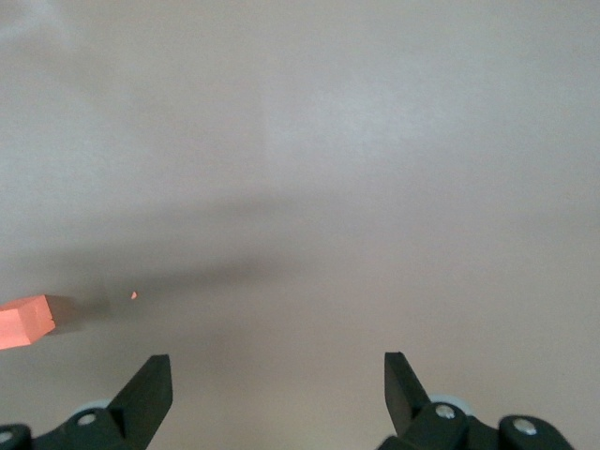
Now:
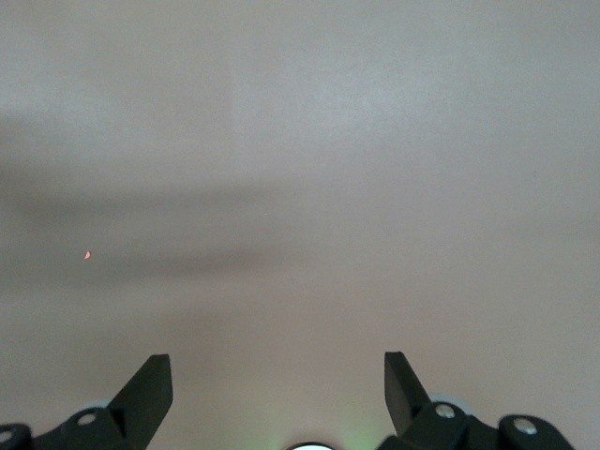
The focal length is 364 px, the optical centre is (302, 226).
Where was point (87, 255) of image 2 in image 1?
[133, 295]
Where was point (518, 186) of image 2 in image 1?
[552, 208]
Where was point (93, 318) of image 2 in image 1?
[140, 355]
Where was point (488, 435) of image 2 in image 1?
on the gripper
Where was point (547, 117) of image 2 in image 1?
[577, 140]
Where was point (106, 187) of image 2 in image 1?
[151, 230]
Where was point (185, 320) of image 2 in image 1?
[228, 354]
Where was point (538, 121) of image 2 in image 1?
[568, 144]
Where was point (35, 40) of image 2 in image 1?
[86, 101]
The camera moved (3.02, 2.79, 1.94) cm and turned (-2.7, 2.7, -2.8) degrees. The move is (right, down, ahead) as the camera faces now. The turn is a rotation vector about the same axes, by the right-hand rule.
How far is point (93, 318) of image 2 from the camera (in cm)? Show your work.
In image 1: (140, 355)
Lens distortion: small
Without the rotation = (140, 355) rotated by (2.7, -2.7, 2.8) degrees = (116, 330)
Parallax in x = 116 - 93 = 23 px
Pixels from centre = 116 - 302 = -186 px
Depth = (focal length × move right - pixels from centre × move ahead) / parallax = (364 × 3.02 - (-186) × 1.94) / 23 = (1099.28 - (-360.84)) / 23 = 1460.12 / 23 = 63.5 cm
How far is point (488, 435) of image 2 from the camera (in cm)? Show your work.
In image 1: it moves with the camera, so can't triangulate
Estimated depth ≈ 10.0 cm
